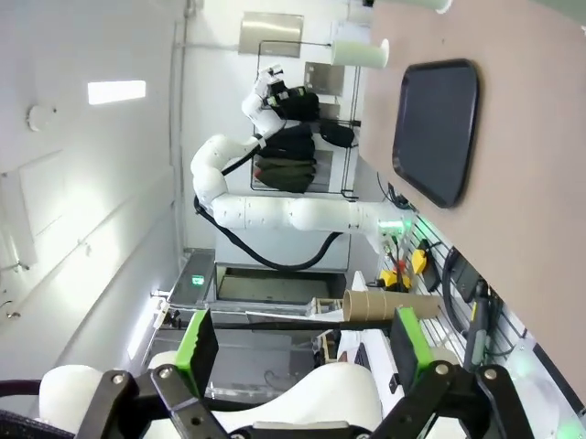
> What's the depth of the surface at column 522, row 174 in this frame, in metres? Answer in a sentence.
The distance between the lens and the surface at column 522, row 174 is 0.34 m.
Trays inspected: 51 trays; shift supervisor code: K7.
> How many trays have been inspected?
51 trays
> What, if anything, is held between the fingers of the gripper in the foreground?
Nothing
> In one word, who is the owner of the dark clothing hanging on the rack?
Unknown; the photo cannot show this.
> Work out how far the surface at column 160, row 188 is from the camera's viewpoint. [metres] Answer in a sentence.
In this image, the depth of the surface at column 160, row 188 is roughly 4.13 m.
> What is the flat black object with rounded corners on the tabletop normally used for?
It is a tray, normally used for holding or carrying items.
> Guess how far the surface at column 218, row 180 is from the lens. [metres] Answer in a sentence.
From where the picture was taken, the surface at column 218, row 180 is about 1.07 m away.
> How far does the camera sit from the table seen at column 530, row 182, in metres? Answer in a sentence.
The depth at the table seen at column 530, row 182 is 0.33 m.
